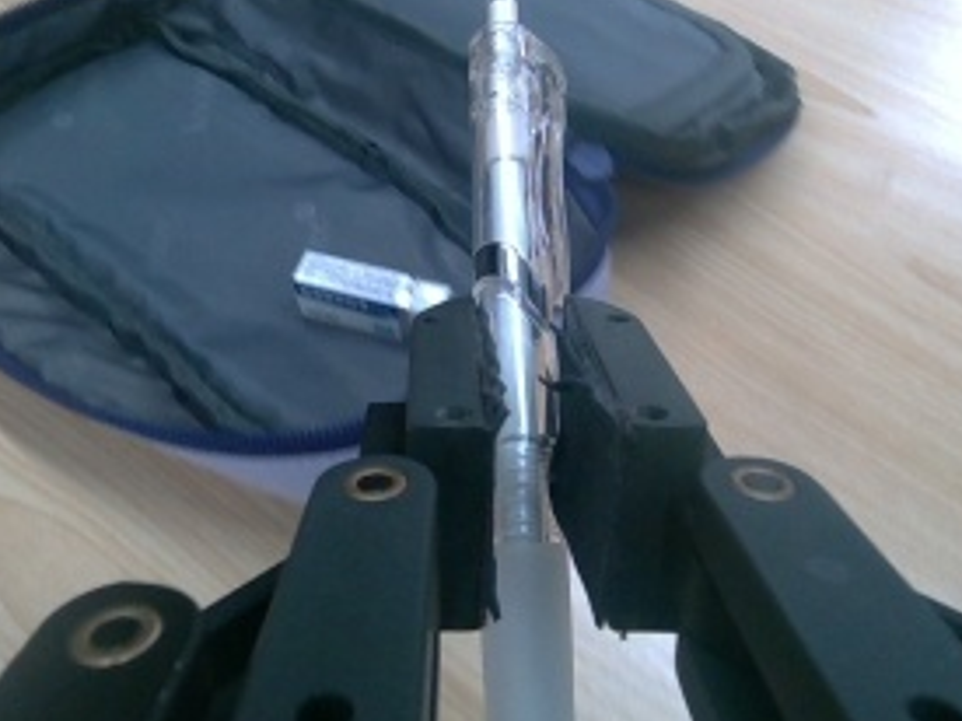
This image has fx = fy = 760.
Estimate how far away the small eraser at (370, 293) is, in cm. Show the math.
True span ≈ 1.9 cm
Endpoints: (361, 332), (377, 267)
Span in the image = √((377 - 361)² + (332 - 267)²) = 67 px
Depth = focal length · true span / span in the image = 760 · 1.9 / 67 = 21.6 cm
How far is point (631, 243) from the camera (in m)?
0.24
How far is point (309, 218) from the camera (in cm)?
23.8
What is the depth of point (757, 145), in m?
0.22
